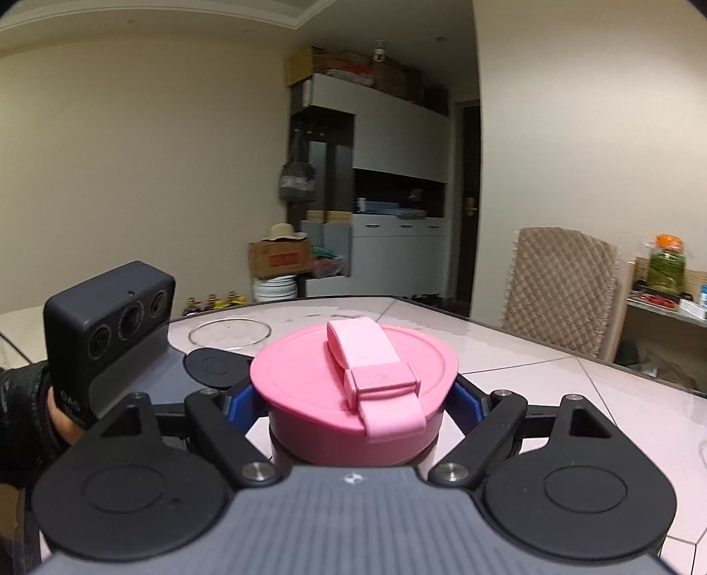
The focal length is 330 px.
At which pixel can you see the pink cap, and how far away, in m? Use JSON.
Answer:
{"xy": [354, 389], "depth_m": 0.101}

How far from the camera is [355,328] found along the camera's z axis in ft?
0.45

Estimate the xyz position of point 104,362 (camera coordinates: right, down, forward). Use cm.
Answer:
(-12.7, 3.2, 12.7)

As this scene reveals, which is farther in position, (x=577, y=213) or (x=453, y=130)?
(x=453, y=130)

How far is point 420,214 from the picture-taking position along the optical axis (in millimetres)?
2824

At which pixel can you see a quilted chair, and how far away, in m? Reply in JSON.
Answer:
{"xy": [561, 283], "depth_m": 1.013}

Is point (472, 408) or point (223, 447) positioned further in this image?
point (472, 408)

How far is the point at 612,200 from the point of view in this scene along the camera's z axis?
90.5 cm

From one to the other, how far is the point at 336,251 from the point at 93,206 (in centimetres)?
183.3

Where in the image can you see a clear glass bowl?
(229, 335)

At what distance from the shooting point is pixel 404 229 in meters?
2.74

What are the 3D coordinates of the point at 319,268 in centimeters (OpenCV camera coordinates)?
(-26.9, -22.4, 237.9)

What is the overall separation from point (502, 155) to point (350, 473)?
4.988 ft

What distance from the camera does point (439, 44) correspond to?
1926 mm

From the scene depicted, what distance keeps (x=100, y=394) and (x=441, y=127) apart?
3.25 meters

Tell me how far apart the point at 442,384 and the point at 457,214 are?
3.19 m

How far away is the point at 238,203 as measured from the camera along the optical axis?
7.136 ft

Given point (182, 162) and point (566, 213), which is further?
point (182, 162)

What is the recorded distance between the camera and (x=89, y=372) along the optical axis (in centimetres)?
11.6

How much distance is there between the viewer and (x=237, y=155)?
6.814 feet
